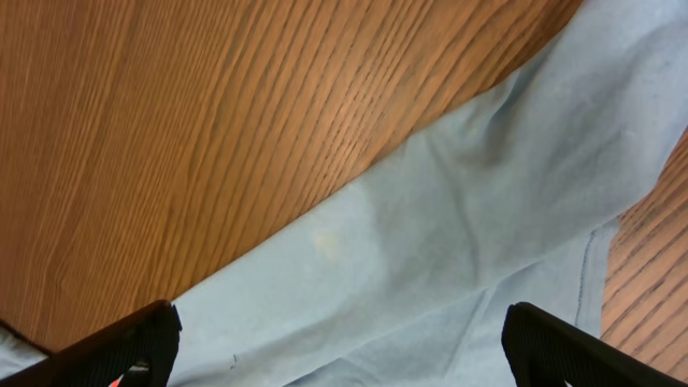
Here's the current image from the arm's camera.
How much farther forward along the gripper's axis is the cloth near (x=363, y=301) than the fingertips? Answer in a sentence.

The forward offset of the cloth near (x=363, y=301) from the gripper's fingertips along the gripper's axis is 13.1 centimetres.

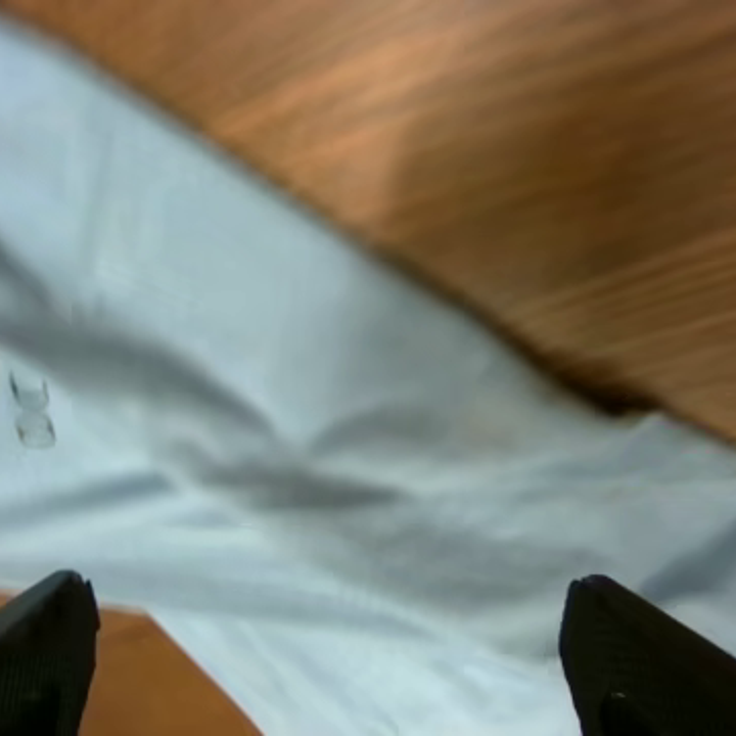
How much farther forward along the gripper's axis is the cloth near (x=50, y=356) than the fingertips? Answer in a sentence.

The forward offset of the cloth near (x=50, y=356) from the gripper's fingertips along the gripper's axis is 16.7 centimetres.

